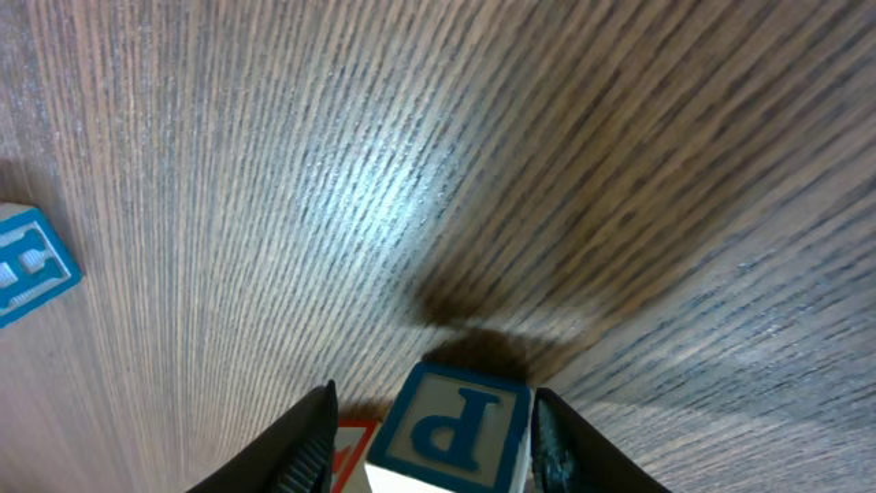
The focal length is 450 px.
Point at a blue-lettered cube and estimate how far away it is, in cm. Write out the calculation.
Position in the image: (452, 443)
Edges: (384, 427), (527, 433)
Size in pixels = √((527 - 384)² + (433 - 427)²) = 143 px
Actual size ≈ 3.1 cm
Distance from the camera = focal length · actual size / size in pixels = 450 · 3.1 / 143 = 9.8 cm
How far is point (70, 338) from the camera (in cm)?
19.6
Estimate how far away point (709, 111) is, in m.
0.060
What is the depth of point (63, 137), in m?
0.117
